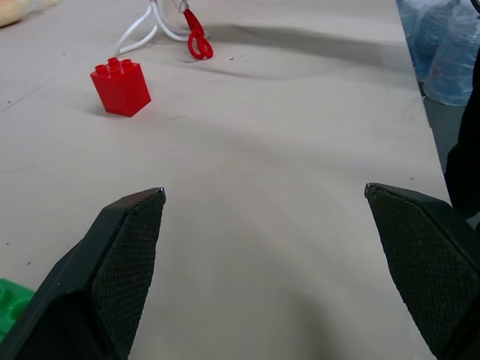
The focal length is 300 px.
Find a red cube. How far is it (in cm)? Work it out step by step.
Pixel: (118, 82)
Edge pixels: (109, 58), (134, 113)
Size in the image = sqrt((134 - 109)**2 + (113 - 58)**2) = 60 px
True size ~ 5.0 cm
Depth = focal length * true size / size in the image = 300 * 5.0 / 60 = 25.0 cm
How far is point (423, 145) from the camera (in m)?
0.212
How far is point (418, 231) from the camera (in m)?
0.073
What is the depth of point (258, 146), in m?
0.218
